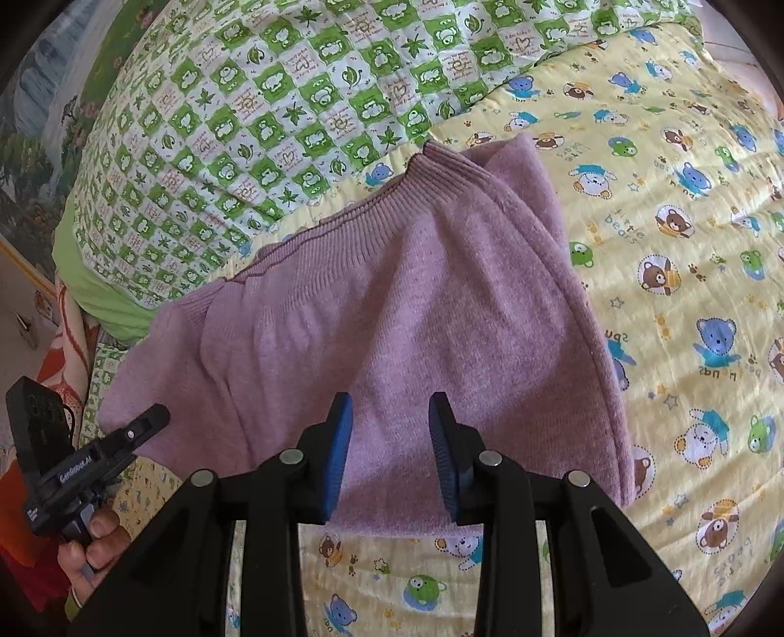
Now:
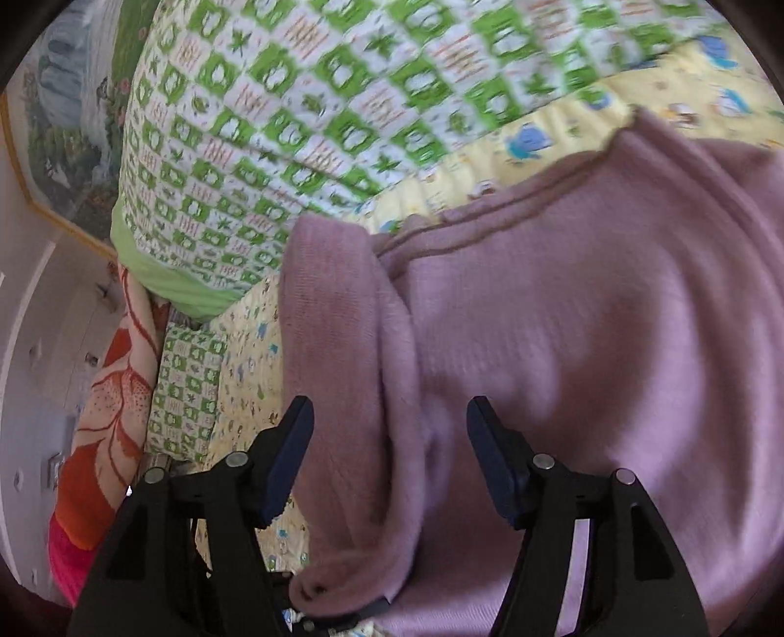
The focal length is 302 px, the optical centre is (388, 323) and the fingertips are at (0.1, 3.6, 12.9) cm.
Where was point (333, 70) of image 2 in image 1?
[261, 129]
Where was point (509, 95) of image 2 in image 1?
[370, 146]
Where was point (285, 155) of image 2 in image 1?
[220, 187]
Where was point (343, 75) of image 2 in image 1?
[267, 133]
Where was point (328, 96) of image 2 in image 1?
[255, 147]
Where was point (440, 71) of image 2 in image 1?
[327, 132]
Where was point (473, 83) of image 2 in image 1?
[348, 139]
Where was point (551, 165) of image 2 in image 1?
[382, 187]
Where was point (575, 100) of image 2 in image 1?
[411, 143]
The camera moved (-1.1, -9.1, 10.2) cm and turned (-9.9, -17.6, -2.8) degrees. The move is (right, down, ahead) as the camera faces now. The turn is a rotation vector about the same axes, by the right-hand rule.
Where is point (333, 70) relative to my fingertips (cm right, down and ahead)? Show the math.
Same point in image 1: (261, 129)
Lens distortion: too large to triangulate
Estimated depth ≈ 17.2 cm
Right of the camera ≈ -4.4 cm
Down from the camera ≈ -19.9 cm
From the fingertips = (right, down, depth) - fingertips = (-4.4, -19.9, 17.2) - (0.1, 3.6, 12.9) = (-4.5, -23.5, 4.3) cm
Between the fingers? no
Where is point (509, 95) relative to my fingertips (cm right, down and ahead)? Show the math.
Same point in image 1: (370, 146)
Lens distortion: too large to triangulate
Estimated depth ≈ 17.0 cm
Right of the camera ≈ 9.3 cm
Down from the camera ≈ -17.6 cm
From the fingertips = (right, down, depth) - fingertips = (9.3, -17.6, 17.0) - (0.1, 3.6, 12.9) = (9.2, -21.2, 4.1) cm
Between the fingers? no
